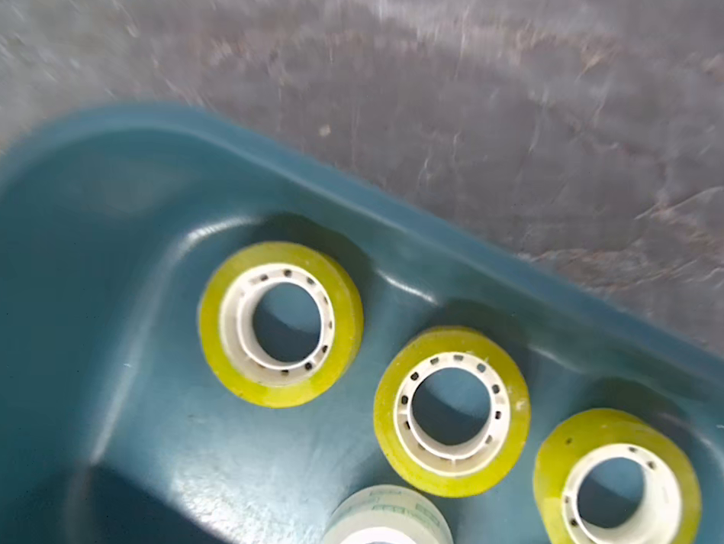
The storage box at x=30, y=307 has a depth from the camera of 15.5 centimeters.
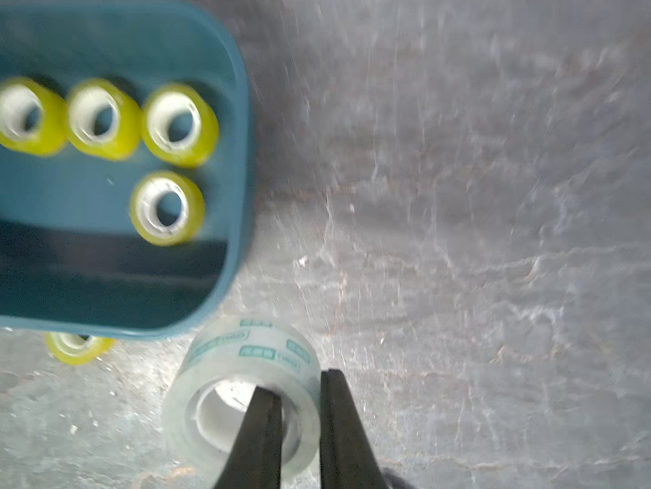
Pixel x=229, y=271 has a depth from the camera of 14.9 centimeters.
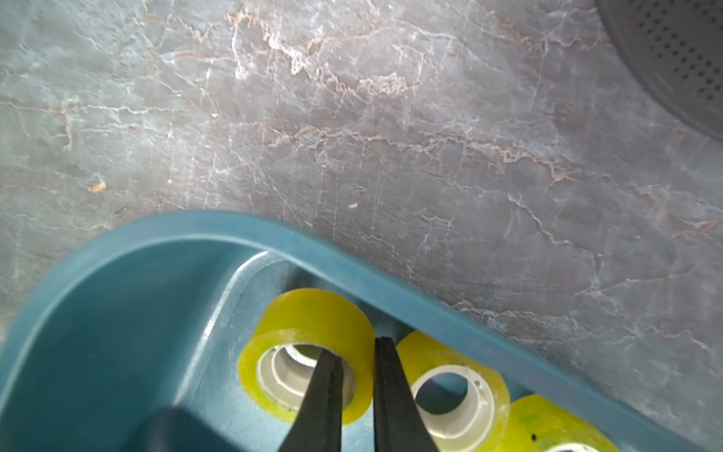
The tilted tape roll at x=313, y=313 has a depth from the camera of 8.5 centimeters.
